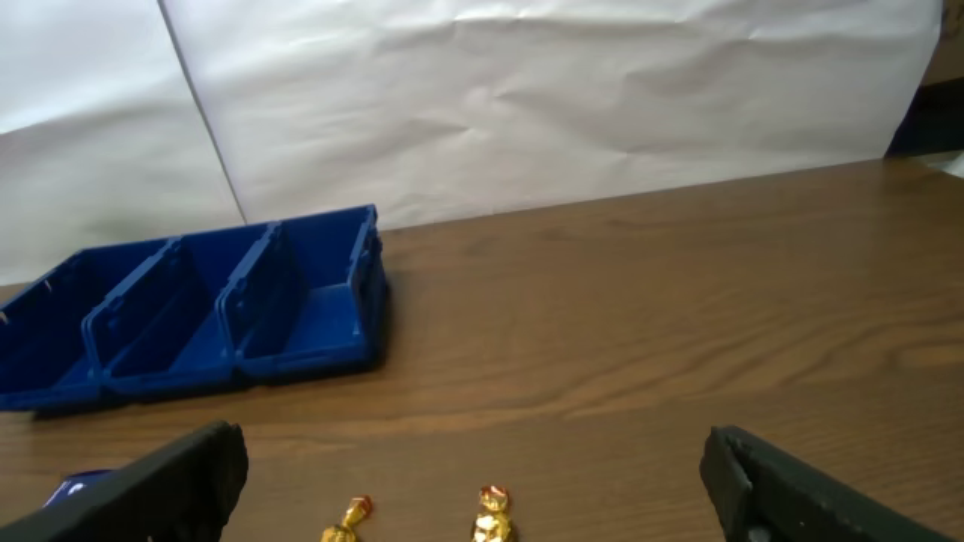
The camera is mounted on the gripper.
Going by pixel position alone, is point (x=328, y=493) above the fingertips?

No.

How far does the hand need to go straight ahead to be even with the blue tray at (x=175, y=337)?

~280 mm.

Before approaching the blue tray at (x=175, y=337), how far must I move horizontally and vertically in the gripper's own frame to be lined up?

277 mm left / 183 mm down.

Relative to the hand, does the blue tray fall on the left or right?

Left.

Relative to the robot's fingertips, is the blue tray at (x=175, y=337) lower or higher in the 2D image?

Higher.

